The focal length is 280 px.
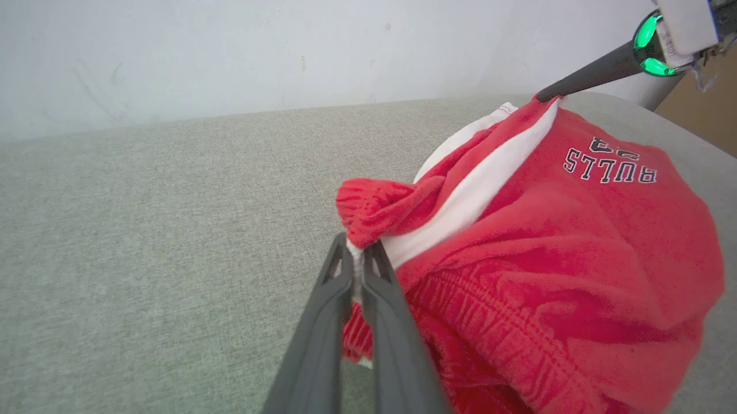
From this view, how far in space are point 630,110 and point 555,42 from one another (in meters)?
0.20

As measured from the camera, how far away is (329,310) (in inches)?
2.82

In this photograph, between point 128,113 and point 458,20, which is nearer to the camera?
point 128,113

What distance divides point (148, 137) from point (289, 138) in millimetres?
113

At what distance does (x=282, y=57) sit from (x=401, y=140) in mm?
250

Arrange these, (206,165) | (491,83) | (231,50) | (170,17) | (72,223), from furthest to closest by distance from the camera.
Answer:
(491,83) → (231,50) → (170,17) → (206,165) → (72,223)

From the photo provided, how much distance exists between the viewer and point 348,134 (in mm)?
256

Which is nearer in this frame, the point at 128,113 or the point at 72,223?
the point at 72,223

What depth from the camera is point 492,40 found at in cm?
47.6

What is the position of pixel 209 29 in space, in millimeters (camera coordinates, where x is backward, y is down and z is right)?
(-333, -231, -190)

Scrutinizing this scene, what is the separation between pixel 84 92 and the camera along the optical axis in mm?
331

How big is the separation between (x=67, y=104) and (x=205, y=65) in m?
0.18

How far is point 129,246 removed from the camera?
146 millimetres

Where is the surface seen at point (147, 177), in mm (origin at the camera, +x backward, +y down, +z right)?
(-187, -29, -147)

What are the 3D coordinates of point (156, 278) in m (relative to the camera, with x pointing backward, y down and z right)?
(-0.135, 0.028, -0.102)

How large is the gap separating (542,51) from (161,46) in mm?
627

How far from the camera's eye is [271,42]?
36.7cm

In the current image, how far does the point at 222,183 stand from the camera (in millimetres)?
188

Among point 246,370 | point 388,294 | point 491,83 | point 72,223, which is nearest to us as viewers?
point 388,294

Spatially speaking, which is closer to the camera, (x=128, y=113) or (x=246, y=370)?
(x=246, y=370)

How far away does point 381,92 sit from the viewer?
47.7 cm

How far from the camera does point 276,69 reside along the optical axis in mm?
394
